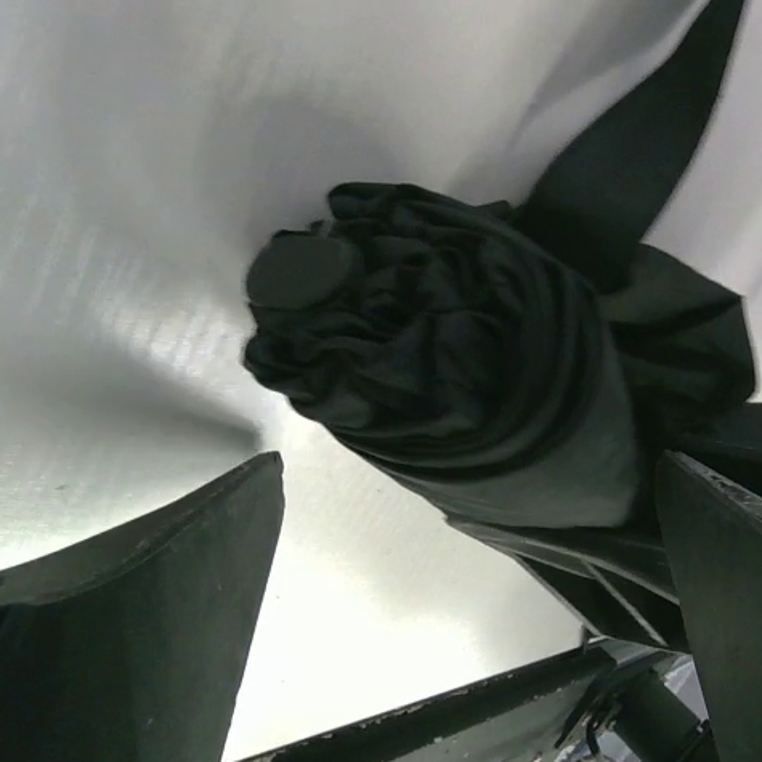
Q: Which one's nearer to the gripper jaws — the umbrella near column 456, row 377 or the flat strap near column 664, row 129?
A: the umbrella
